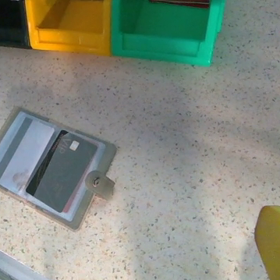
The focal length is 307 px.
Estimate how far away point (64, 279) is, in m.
0.31
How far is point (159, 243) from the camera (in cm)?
30.3
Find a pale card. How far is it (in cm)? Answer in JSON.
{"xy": [18, 153], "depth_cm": 38.2}
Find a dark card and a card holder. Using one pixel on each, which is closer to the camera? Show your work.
Dark card: at (62, 170), depth ≈ 35.5 cm
Card holder: at (99, 185), depth ≈ 31.2 cm
Depths: 31.2 < 35.5
Closer: card holder
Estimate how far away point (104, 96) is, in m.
0.40
